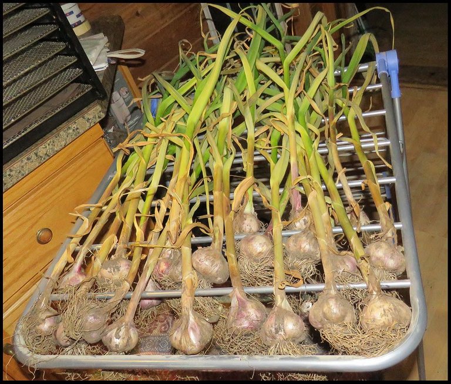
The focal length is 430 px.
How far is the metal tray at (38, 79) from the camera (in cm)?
83.1
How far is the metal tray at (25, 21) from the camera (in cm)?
82.0
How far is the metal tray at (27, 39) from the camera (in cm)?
82.4
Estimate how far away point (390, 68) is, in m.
0.813
